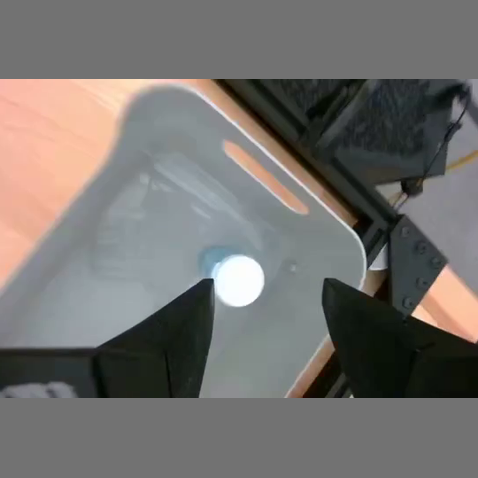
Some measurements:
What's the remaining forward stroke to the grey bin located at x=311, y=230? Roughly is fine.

6cm

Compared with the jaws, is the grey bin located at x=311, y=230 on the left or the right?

right

